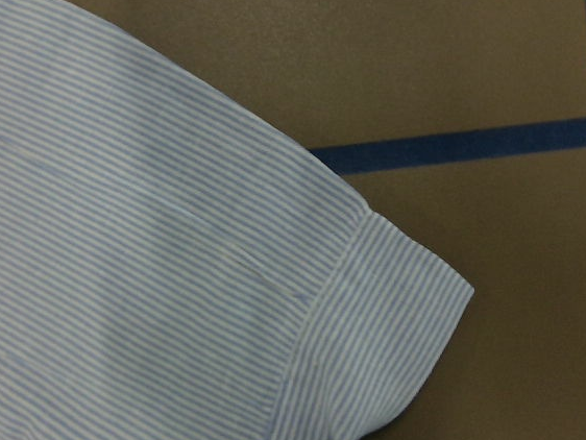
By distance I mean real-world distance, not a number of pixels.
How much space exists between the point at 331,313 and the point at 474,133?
8.1cm

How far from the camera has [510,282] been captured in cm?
16.8

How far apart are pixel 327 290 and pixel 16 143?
0.400 ft

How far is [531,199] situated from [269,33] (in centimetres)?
11.0

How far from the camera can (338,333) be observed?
160 mm

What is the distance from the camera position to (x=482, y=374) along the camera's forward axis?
0.168 m

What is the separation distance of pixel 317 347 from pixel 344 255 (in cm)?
3.2

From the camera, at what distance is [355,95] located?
171 mm

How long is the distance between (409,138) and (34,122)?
0.133 m

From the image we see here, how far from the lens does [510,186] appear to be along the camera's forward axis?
169 millimetres

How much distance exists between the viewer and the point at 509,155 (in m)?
0.169

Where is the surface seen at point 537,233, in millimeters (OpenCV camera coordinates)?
(86, 5, 168)

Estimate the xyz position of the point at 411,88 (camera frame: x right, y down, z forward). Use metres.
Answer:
(0.042, -0.047, 0.171)

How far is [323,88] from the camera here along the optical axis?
172mm

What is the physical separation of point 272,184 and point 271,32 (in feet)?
0.180

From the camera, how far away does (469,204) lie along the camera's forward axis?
0.555 ft

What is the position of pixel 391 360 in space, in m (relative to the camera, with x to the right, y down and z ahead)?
(0.033, 0.047, 0.161)

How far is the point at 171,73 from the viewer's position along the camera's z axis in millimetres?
172
